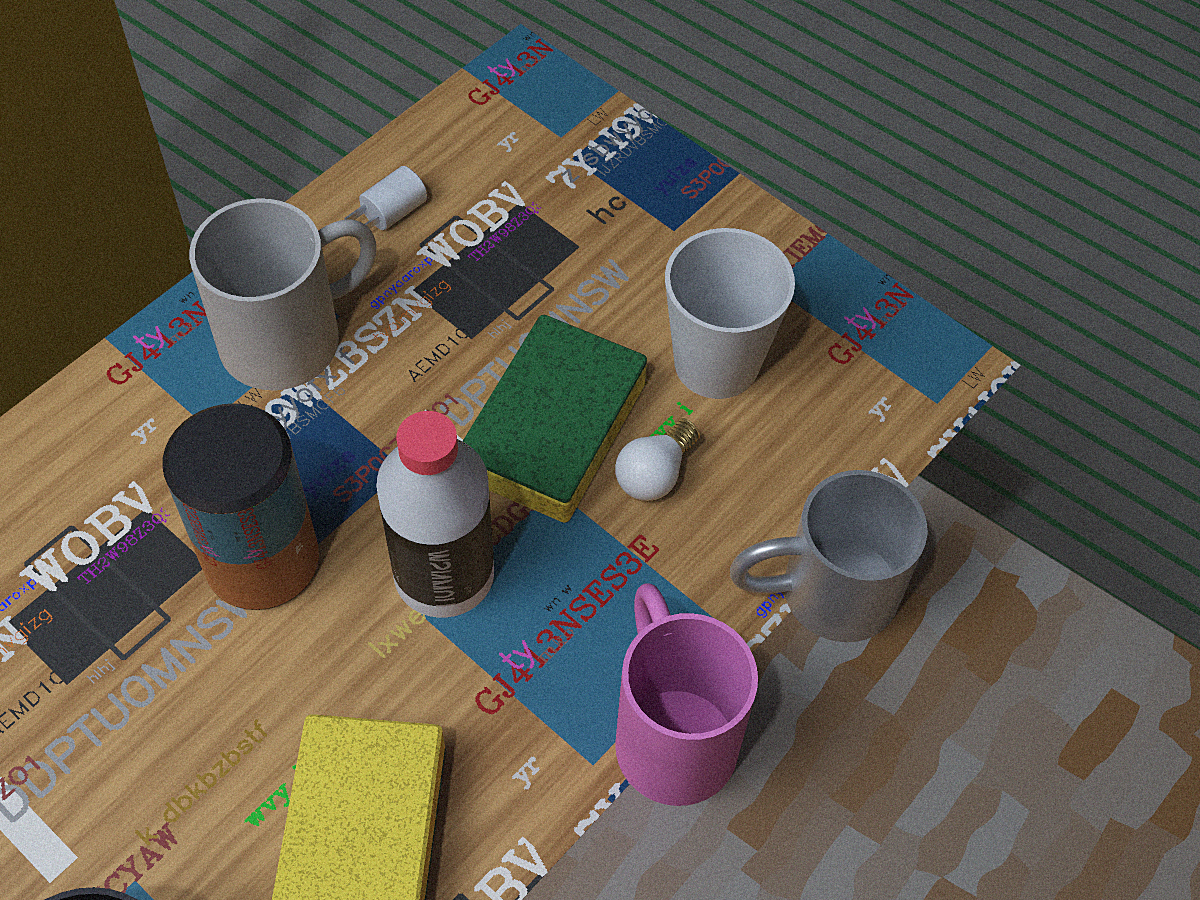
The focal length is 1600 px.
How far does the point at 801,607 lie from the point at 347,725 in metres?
0.26

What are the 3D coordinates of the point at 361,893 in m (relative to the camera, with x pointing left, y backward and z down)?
(0.119, -0.796, 0.221)

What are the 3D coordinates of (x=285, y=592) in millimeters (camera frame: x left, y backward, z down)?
(177, -900, 80)

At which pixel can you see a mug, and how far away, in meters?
[853,540], 0.940 meters

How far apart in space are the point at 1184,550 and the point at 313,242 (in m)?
1.10

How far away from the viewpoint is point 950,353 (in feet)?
3.33

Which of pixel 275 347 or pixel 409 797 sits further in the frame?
pixel 275 347

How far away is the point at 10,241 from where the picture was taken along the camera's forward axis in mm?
1276

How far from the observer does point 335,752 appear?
834 millimetres

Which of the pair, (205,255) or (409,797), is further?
(205,255)

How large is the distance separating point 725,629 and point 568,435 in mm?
187

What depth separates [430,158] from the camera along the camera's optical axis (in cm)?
108.8

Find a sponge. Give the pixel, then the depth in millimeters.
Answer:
(555, 415), 948 millimeters

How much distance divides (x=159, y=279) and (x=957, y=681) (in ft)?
2.89

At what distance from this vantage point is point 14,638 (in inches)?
35.38

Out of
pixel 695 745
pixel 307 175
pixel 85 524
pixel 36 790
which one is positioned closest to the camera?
pixel 695 745

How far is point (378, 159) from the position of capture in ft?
3.57

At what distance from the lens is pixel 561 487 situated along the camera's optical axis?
0.92 meters

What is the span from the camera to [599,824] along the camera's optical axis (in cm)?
85.2
